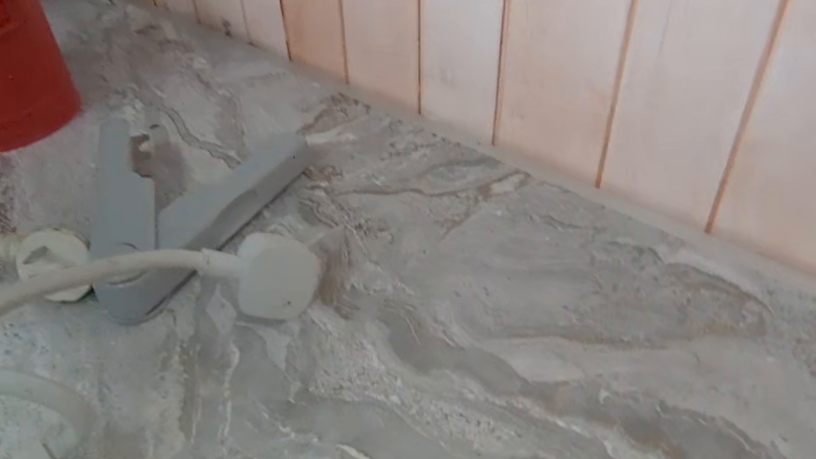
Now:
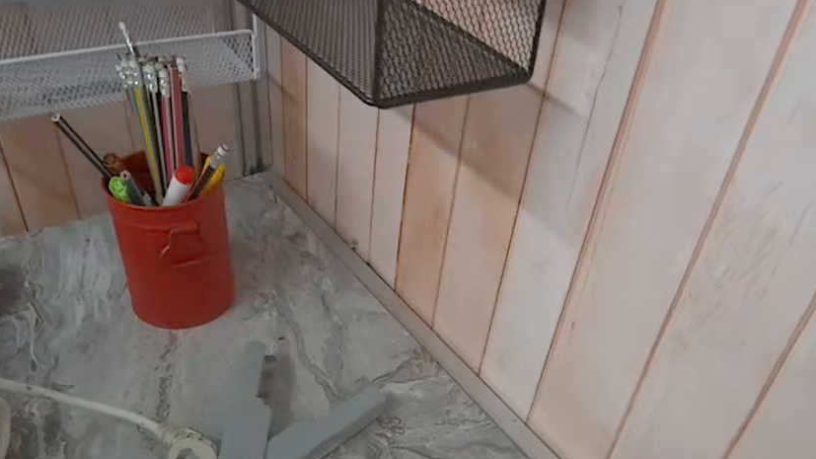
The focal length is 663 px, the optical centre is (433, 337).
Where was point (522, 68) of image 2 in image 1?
out of view
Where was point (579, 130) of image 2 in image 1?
out of view
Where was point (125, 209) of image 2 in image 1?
out of view
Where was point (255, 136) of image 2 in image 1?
out of view
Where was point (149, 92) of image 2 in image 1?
out of view
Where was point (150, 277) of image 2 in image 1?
out of view
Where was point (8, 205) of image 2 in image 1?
out of view
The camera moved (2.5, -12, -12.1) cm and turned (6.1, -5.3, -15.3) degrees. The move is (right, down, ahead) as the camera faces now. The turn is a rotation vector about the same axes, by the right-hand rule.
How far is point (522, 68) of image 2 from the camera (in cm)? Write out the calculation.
In image 1: out of view, so can't triangulate
Estimated depth ≈ 38.6 cm
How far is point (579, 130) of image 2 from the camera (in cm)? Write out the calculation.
In image 1: out of view, so can't triangulate
Estimated depth ≈ 43.3 cm
